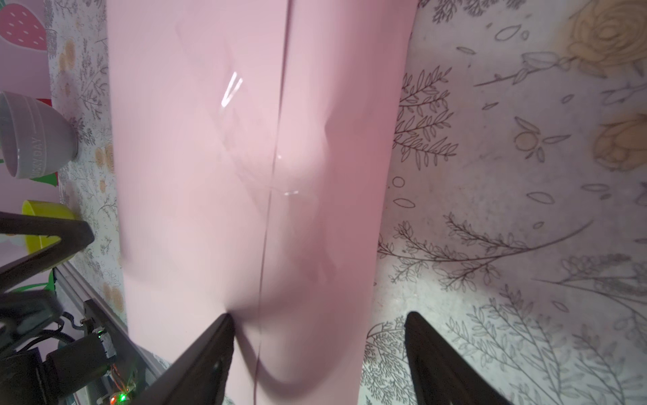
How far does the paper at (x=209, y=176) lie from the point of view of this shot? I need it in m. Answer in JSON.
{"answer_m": 0.083}
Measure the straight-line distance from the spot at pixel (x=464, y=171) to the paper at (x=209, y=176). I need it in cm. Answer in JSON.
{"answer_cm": 11.5}
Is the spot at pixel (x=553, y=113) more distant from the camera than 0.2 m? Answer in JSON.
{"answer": false}
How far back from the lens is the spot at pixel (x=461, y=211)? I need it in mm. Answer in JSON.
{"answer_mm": 113}
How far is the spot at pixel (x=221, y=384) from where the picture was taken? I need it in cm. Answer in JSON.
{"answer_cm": 8.3}
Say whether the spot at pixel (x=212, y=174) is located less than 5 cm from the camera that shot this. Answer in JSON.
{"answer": false}
